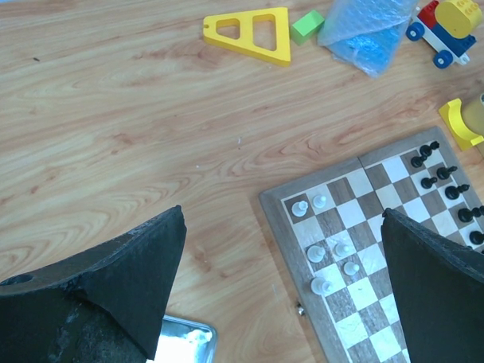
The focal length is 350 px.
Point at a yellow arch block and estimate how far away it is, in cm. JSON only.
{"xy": [469, 139], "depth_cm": 51.0}
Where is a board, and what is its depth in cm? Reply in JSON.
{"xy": [368, 184], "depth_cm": 45.1}
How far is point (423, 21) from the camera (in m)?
0.546
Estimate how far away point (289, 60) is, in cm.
49.6
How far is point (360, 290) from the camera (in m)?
0.410
